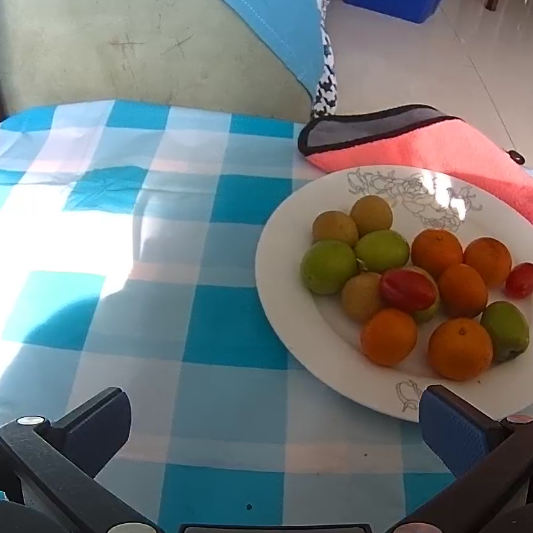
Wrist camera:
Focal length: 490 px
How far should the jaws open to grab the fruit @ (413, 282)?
1.2 inches
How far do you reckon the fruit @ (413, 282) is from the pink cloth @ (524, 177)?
7.2 inches
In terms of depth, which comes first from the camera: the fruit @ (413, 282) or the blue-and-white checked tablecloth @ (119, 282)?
the fruit
